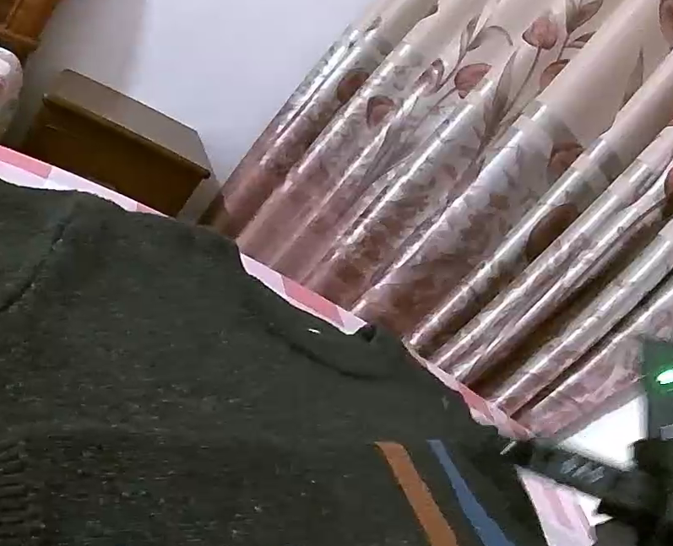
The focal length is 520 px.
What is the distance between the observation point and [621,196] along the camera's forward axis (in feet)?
1.94

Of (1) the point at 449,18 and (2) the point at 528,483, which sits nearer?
(2) the point at 528,483

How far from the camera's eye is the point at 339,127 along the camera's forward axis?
1.25 metres

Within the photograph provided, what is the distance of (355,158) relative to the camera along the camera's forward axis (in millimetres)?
1176

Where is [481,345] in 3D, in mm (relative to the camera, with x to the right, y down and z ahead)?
(187, 83, 646)

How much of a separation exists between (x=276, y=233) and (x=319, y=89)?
1.487 feet

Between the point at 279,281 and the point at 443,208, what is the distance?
1.855 feet

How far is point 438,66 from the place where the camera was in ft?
3.54

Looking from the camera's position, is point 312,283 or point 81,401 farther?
point 312,283

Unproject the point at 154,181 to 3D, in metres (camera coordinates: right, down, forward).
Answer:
(-0.444, -0.249, 1.257)

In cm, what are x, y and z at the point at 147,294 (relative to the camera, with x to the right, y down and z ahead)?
(-7.8, 0.7, 20.6)

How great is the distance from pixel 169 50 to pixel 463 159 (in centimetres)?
96.6

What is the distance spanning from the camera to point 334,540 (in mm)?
160

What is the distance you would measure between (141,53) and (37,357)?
150.7 centimetres

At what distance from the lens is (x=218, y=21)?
140.8cm

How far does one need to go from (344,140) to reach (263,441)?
111.3cm

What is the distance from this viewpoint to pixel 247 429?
18.3cm

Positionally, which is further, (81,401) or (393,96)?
(393,96)

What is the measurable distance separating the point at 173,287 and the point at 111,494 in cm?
12.3

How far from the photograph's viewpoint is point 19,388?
0.399 feet

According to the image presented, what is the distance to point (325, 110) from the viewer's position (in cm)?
134.9

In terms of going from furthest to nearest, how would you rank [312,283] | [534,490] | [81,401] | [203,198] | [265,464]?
[203,198] → [312,283] → [534,490] → [265,464] → [81,401]

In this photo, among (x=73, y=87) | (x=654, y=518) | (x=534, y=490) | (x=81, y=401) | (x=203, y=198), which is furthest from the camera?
(x=203, y=198)
